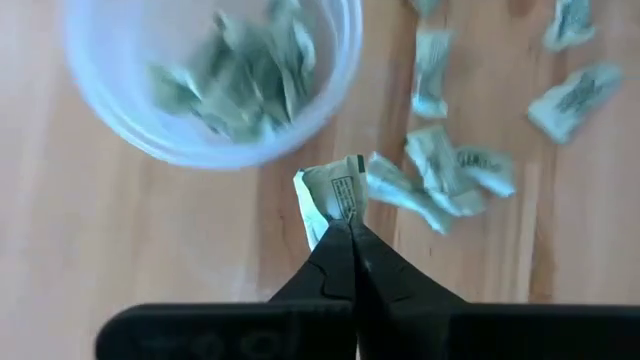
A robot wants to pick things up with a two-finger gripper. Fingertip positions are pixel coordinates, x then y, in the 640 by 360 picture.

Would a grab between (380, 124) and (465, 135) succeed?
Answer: No

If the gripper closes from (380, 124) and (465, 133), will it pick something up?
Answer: No

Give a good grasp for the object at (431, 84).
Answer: [[389, 88], [462, 109]]

